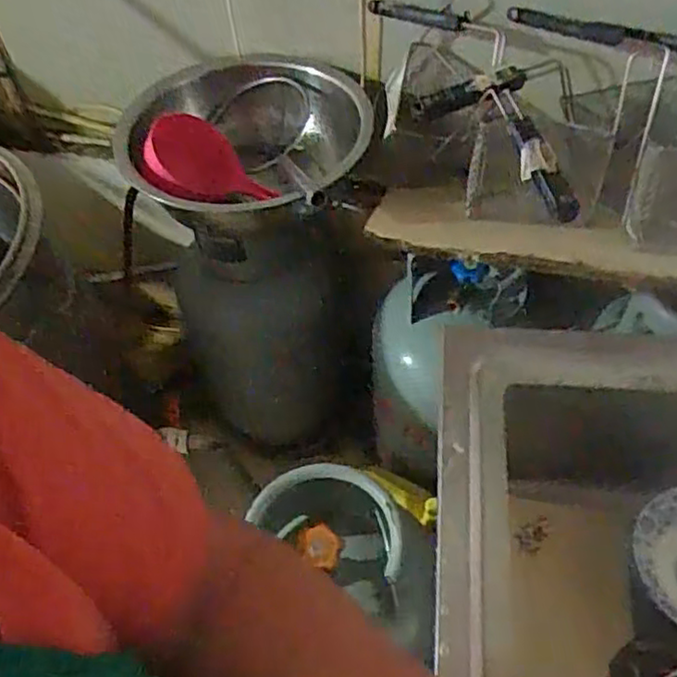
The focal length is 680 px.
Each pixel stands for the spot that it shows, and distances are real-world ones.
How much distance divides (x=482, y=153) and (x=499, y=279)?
0.191 metres

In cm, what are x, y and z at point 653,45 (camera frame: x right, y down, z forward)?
(44.2, -41.1, 95.2)

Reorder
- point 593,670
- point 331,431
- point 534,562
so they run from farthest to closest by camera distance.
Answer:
point 331,431 > point 534,562 > point 593,670

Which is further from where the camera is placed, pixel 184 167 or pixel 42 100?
pixel 42 100

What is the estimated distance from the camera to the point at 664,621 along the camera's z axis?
79.5 cm

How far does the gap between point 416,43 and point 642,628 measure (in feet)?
2.951

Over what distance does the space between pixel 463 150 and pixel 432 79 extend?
7.99 inches

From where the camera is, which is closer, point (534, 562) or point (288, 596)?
point (288, 596)

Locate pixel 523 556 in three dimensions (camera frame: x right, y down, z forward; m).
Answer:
(0.243, 0.286, 0.891)

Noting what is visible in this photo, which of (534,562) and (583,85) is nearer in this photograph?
(534,562)

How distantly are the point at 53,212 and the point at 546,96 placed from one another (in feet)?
3.905

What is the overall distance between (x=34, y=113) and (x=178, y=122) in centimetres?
53.2

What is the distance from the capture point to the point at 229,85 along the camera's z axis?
1.137 metres

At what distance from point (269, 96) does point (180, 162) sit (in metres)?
0.184

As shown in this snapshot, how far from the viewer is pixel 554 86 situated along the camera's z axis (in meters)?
1.054

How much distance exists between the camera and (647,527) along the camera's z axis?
0.842 m

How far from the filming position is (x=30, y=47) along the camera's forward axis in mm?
1369

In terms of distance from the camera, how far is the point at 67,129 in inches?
55.56

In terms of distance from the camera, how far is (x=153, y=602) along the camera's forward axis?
30.5 centimetres

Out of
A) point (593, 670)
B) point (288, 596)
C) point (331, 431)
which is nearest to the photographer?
point (288, 596)

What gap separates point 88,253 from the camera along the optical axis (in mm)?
1725

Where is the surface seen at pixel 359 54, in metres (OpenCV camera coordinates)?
(0.036, -0.499, 1.190)

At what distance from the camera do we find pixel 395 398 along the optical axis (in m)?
1.193
